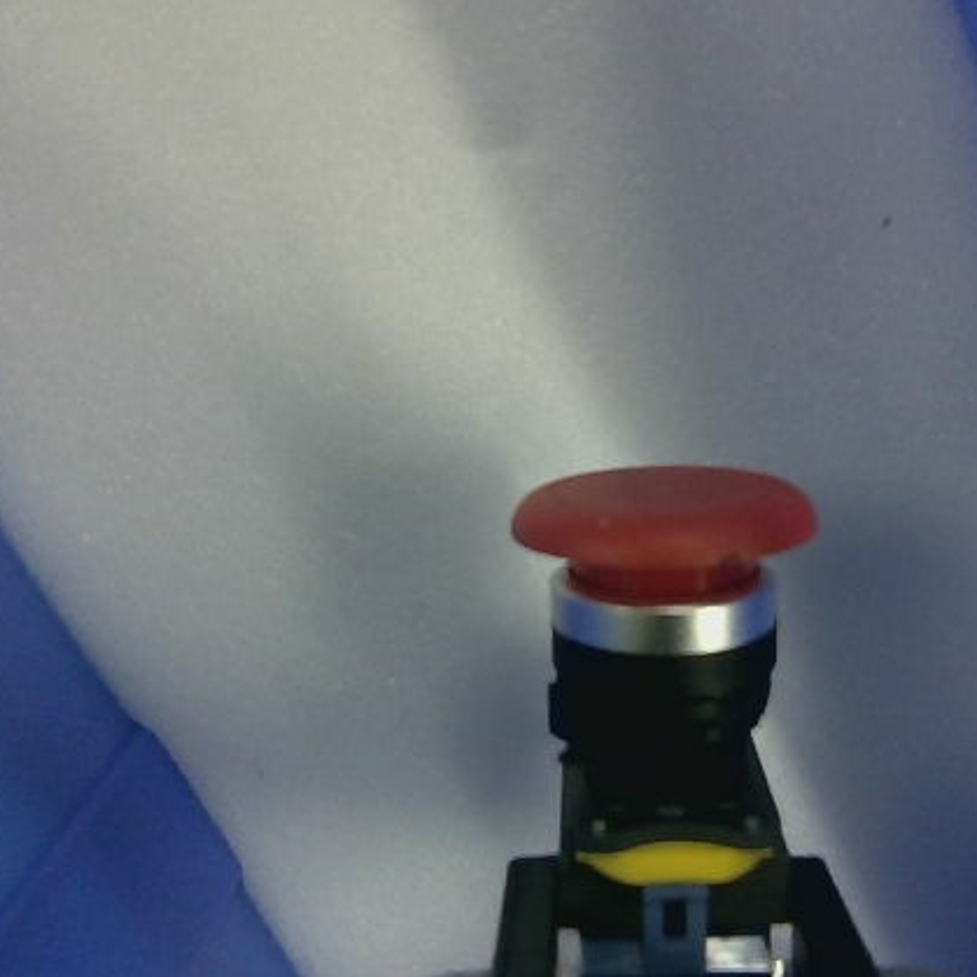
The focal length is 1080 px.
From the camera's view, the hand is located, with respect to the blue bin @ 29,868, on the right.
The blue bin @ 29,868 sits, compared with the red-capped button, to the left in the photo.
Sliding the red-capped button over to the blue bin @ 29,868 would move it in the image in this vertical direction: down.
